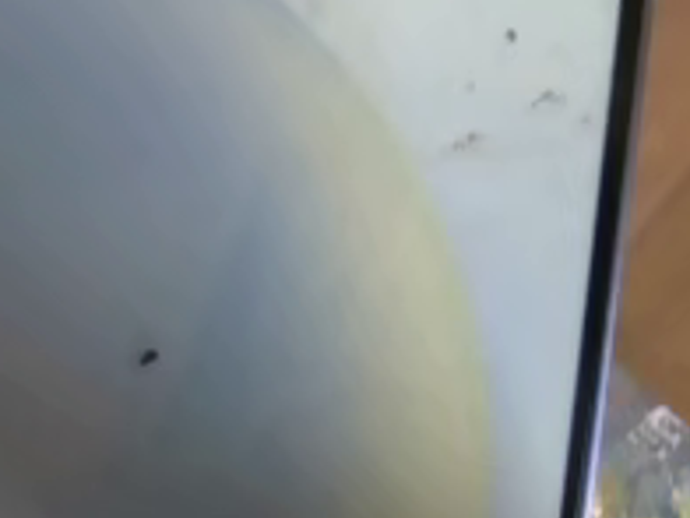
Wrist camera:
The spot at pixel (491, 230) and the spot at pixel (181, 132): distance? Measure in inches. 0.9
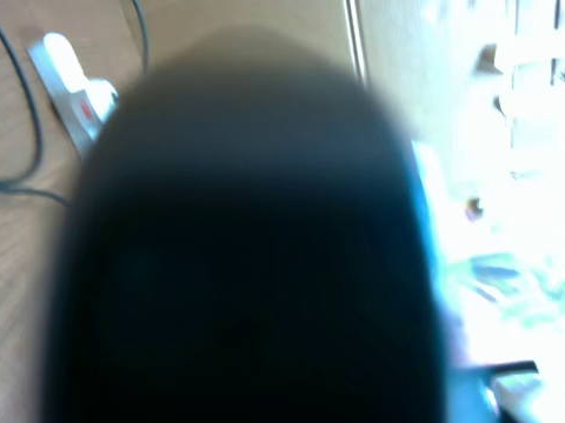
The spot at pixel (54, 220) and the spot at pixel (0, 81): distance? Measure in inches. 5.5
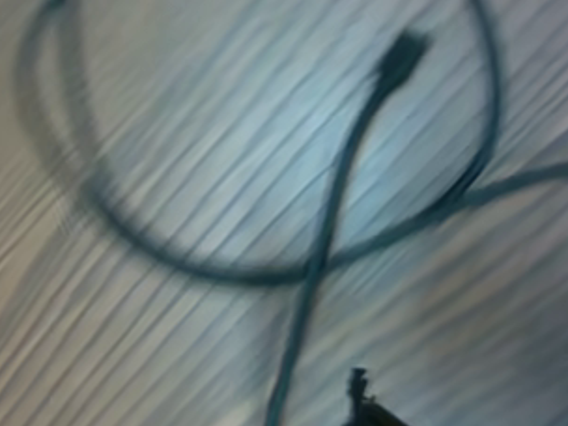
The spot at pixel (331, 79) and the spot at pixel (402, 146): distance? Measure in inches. 1.5
